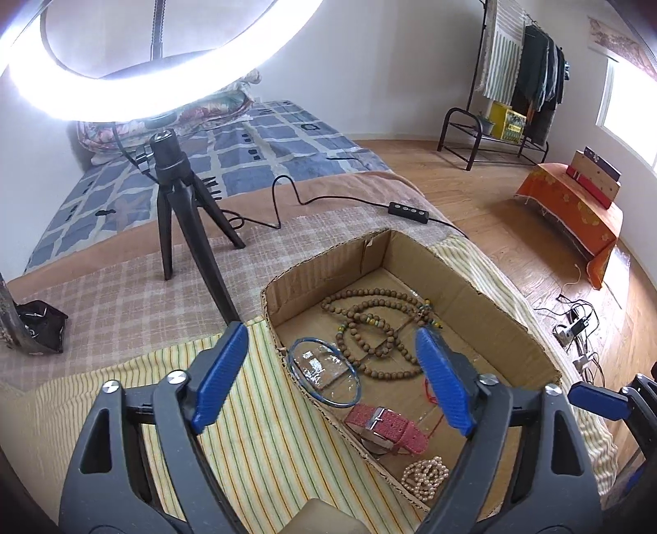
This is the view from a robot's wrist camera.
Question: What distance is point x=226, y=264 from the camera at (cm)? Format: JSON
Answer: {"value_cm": 31.1}

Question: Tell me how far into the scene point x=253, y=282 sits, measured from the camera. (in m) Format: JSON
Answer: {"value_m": 0.291}

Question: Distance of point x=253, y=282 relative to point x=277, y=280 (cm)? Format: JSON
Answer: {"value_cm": 8.9}

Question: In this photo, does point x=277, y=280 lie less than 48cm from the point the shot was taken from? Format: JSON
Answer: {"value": true}

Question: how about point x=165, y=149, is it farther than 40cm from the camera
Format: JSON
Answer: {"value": false}

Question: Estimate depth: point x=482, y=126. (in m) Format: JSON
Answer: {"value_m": 1.387}

